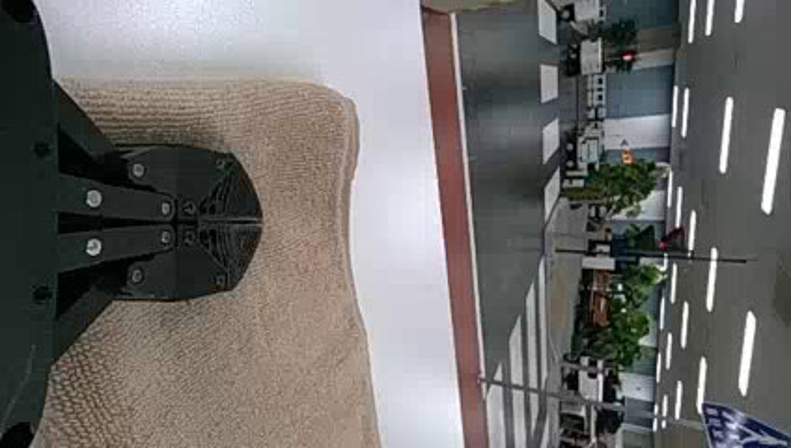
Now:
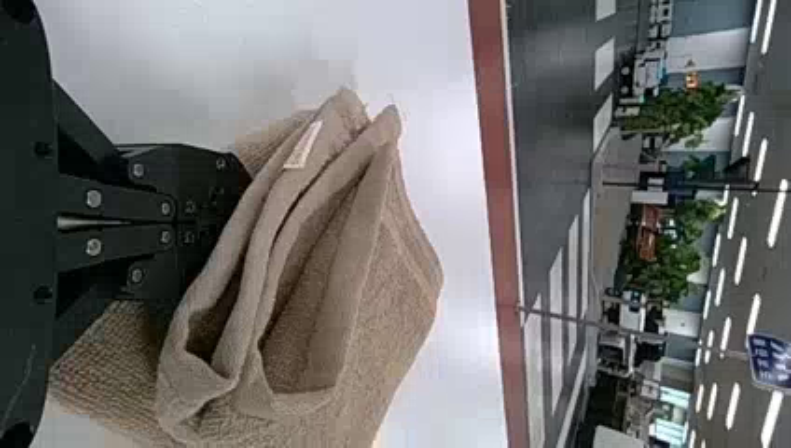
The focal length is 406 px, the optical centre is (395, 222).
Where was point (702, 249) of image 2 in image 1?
[649, 312]
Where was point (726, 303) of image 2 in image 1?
[676, 366]
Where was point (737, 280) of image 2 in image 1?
[683, 344]
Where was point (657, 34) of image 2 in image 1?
[594, 116]
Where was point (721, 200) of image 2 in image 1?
[661, 266]
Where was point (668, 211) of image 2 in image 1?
[616, 276]
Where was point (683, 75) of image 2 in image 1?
[619, 152]
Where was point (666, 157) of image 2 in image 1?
[611, 225]
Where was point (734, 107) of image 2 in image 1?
[664, 181]
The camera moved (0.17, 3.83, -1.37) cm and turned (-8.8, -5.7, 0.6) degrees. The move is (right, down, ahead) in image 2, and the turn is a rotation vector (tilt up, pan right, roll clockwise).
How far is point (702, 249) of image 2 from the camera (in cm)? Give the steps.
In image 1: (649, 312)
Lens distortion: small
Corrected for the turn = (649, 312) rotated by (8.8, 5.7, -0.6) degrees = (703, 249)
Disparity in x = 703 - 702 = 1 px, too small to triangulate
Depth by eye ~ 716.9 cm
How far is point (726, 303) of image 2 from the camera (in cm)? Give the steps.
In image 1: (676, 366)
Lens distortion: small
Corrected for the turn = (676, 366) rotated by (8.8, 5.7, -0.6) degrees = (728, 304)
Disparity in x = 728 - 726 = 2 px, too small to triangulate
Depth by eye ~ 671.5 cm
